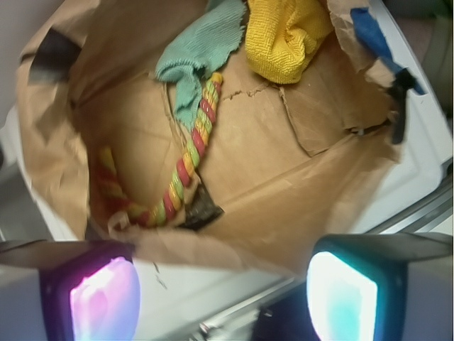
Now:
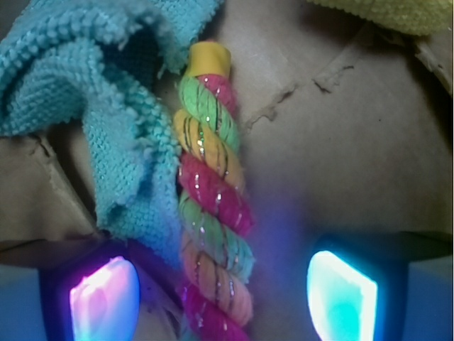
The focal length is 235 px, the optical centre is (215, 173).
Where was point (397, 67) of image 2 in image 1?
[275, 94]
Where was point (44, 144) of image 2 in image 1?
[164, 85]
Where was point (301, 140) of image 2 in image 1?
[237, 108]
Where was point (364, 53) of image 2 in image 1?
[265, 88]
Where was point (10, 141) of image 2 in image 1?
[152, 81]
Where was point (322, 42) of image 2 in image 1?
[253, 81]
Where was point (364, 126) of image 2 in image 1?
[258, 109]
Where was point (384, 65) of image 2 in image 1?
[271, 93]
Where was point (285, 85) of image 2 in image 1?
[237, 90]
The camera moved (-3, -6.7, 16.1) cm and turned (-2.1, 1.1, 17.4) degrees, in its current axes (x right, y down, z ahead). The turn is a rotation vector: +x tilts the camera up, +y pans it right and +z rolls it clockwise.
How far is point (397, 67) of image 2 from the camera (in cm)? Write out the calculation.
In image 1: (275, 94)
Lens distortion: too large to triangulate
Estimated depth ≈ 7.0 cm
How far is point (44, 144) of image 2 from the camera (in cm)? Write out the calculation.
In image 1: (164, 85)
Lens distortion: too large to triangulate
Estimated depth ≈ 6.5 cm
